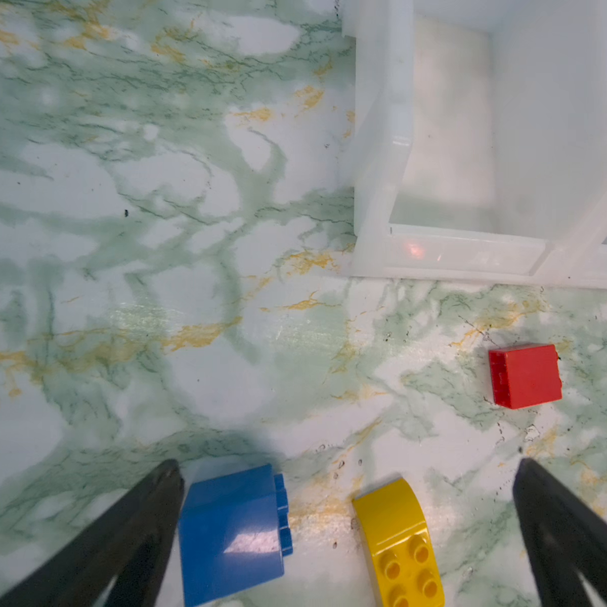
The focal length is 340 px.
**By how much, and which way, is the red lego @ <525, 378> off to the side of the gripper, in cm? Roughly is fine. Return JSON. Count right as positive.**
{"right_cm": 11}

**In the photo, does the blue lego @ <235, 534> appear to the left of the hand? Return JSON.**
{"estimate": true}

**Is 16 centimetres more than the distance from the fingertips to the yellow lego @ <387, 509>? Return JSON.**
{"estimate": true}

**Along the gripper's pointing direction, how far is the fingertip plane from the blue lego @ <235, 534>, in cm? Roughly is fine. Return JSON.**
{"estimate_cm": 2}

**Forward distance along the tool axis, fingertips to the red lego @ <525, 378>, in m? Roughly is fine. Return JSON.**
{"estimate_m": 0.10}

